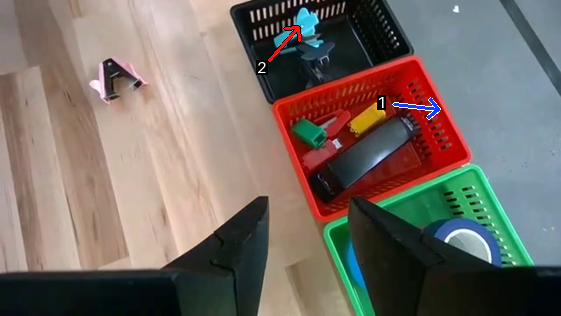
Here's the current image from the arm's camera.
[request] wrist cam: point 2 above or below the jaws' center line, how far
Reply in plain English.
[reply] Approximately 0.079 metres up.
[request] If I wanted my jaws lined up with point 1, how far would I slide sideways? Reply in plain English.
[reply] Around 0.132 metres right.
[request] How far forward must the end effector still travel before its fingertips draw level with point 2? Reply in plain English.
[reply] Roughly 0.228 metres.
